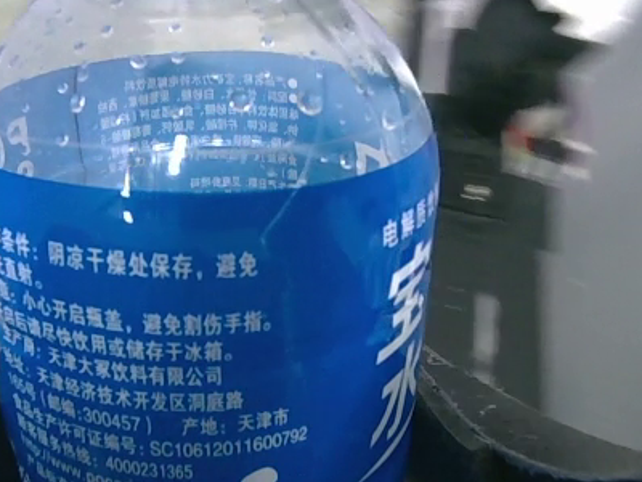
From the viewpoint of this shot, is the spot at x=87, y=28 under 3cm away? no
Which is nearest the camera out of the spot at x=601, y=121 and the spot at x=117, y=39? the spot at x=117, y=39
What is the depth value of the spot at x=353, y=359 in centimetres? about 6.7cm
